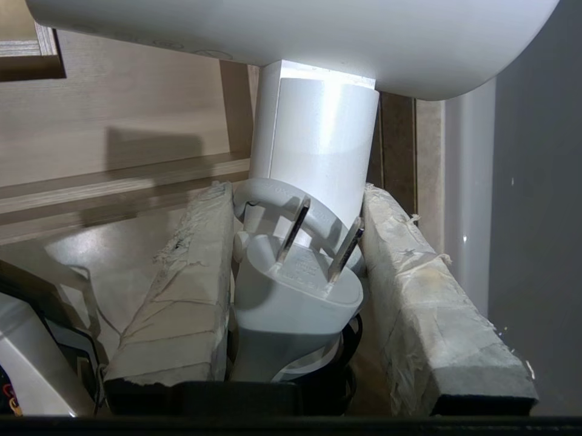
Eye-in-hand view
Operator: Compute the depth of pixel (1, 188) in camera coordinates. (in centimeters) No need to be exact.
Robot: 51
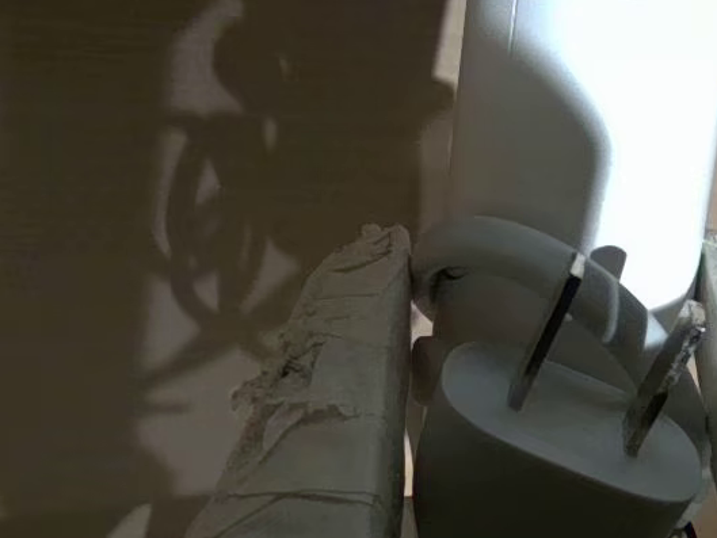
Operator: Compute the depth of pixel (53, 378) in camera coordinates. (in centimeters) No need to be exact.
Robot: 24
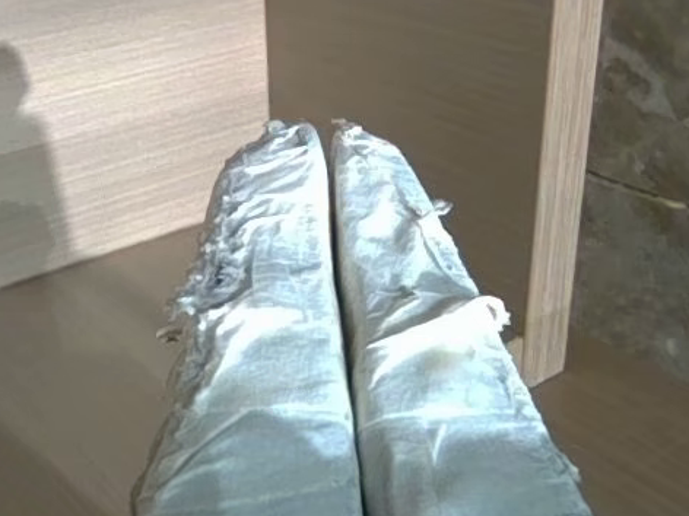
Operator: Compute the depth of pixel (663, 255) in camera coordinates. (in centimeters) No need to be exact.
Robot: 35
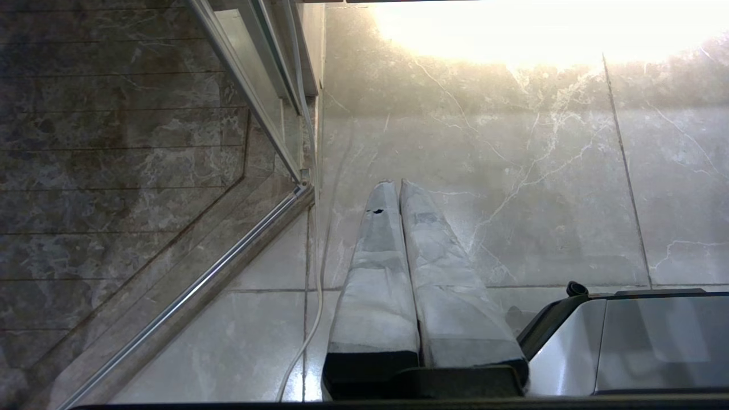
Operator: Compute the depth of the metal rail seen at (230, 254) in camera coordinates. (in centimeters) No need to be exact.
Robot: 57
